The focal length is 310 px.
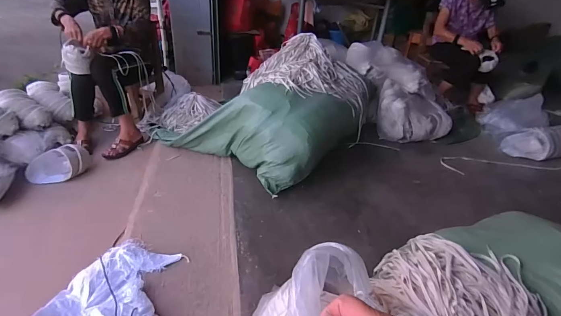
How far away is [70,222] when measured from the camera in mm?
1307

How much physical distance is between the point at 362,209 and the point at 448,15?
5.989 feet

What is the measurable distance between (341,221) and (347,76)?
2.694 ft

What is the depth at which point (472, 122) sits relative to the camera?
233.6 centimetres

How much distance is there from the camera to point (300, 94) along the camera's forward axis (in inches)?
55.51

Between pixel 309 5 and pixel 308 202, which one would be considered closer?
pixel 308 202

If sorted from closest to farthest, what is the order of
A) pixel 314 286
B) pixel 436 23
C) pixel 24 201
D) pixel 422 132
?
pixel 314 286 < pixel 24 201 < pixel 422 132 < pixel 436 23

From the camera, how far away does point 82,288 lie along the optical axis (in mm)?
967

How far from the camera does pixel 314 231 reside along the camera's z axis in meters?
1.253

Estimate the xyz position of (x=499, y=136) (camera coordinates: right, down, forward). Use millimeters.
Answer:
(1550, -155, 2251)

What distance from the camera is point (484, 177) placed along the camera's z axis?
1872 millimetres

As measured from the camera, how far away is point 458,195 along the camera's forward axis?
1.693 metres

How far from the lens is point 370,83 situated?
1981 millimetres

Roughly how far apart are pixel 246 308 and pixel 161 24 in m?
2.164

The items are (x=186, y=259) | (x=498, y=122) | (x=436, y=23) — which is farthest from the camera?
(x=436, y=23)

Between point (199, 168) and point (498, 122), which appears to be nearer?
point (199, 168)

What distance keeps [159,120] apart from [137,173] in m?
0.487

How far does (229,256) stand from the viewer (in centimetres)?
112.2

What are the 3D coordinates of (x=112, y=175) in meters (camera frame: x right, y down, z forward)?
(-0.857, 0.090, 1.564)

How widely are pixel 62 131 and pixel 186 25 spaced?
119.9 cm

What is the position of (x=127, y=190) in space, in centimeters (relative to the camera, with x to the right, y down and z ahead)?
(-74.1, 15.6, 149.6)

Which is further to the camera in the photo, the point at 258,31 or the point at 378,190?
the point at 258,31

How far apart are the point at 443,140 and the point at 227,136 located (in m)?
1.679
